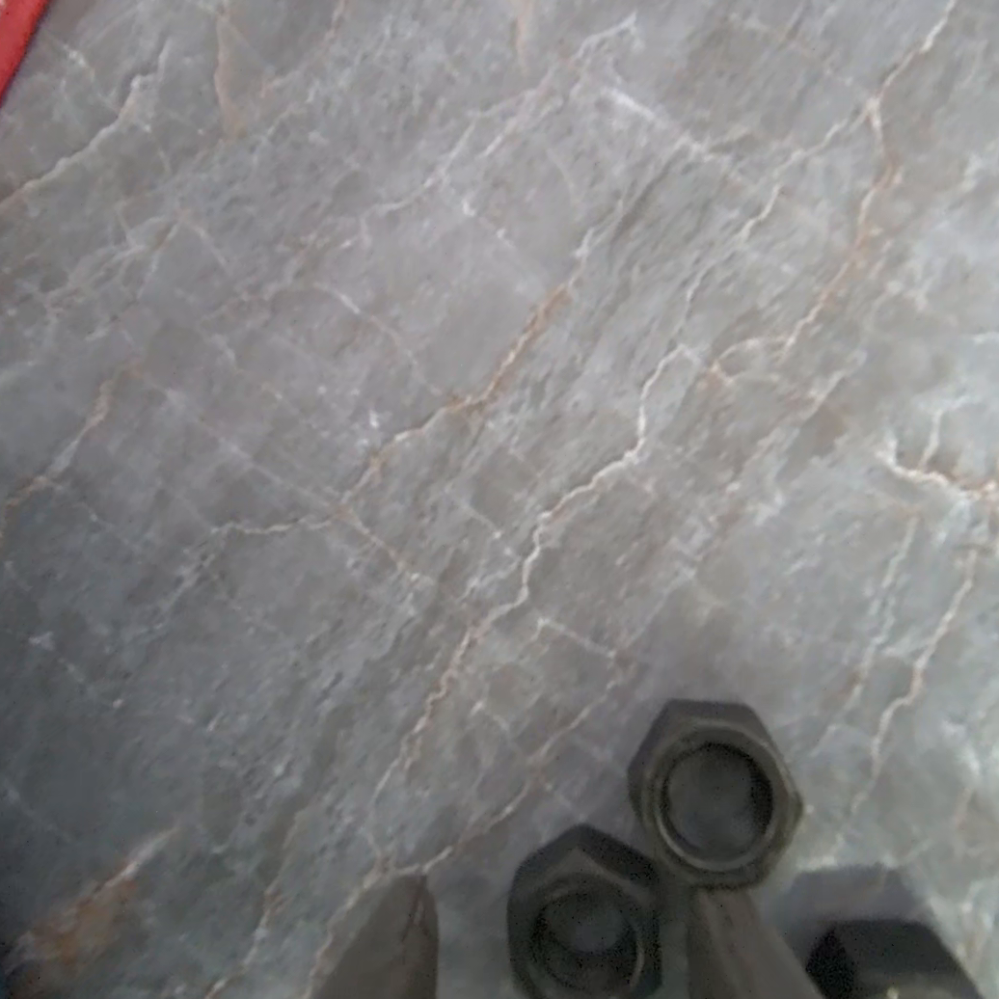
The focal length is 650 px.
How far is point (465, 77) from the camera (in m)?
0.102
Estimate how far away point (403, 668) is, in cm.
10.3
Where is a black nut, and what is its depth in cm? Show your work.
Position in the image: (586, 887)
Opposite edges: (507, 927), (658, 924)
Size in the image = √((658 - 507)² + (927 - 924)²) = 151 px
Real size ≈ 2.2 cm
Depth = focal length × real size / size in the image = 650 × 2.2 / 151 = 9.5 cm
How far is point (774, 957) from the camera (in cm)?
7.6
